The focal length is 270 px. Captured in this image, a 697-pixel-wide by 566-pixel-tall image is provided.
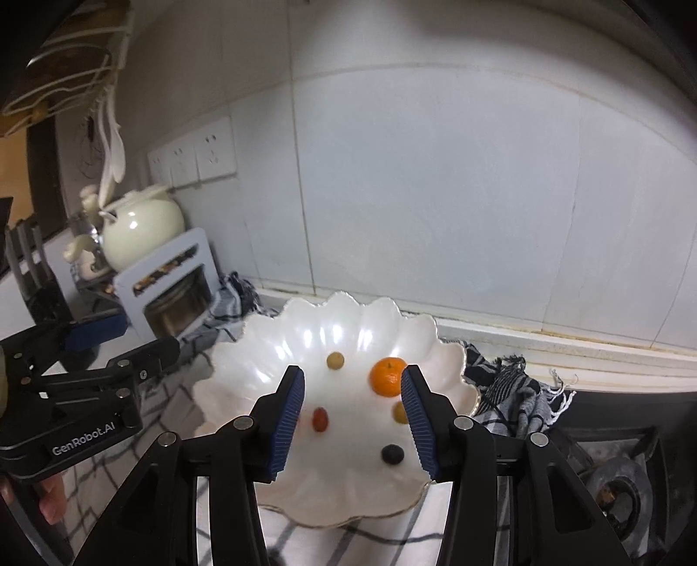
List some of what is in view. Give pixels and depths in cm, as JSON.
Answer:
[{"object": "white scalloped bowl", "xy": [440, 362], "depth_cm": 28.5}]

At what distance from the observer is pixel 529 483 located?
0.155 ft

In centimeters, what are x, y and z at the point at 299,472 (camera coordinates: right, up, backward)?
(-5.1, -16.8, -21.9)

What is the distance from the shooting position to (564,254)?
9.56 inches

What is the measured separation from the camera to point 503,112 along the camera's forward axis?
19.1 cm

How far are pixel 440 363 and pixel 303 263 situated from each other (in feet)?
0.778

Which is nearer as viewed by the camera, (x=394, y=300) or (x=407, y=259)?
(x=407, y=259)

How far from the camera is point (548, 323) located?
0.297m

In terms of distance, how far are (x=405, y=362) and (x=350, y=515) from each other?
0.618ft

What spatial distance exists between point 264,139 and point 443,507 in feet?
1.532

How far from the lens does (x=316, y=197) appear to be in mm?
324

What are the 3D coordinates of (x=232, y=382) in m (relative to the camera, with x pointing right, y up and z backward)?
(-0.138, -0.096, -0.276)

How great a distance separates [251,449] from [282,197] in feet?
1.099

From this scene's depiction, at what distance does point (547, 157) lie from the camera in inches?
7.76

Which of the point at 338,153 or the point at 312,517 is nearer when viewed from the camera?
the point at 312,517

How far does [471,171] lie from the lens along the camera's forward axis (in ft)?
0.793

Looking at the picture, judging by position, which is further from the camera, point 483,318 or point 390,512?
point 483,318

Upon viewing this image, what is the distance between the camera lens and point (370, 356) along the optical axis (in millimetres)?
340
